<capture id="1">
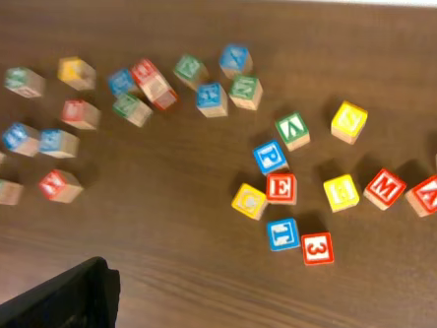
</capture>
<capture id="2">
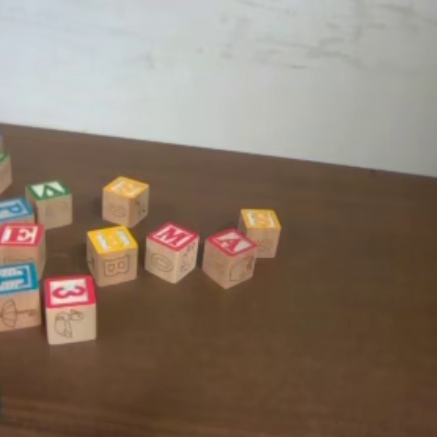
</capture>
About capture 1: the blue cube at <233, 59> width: 4 centimetres.
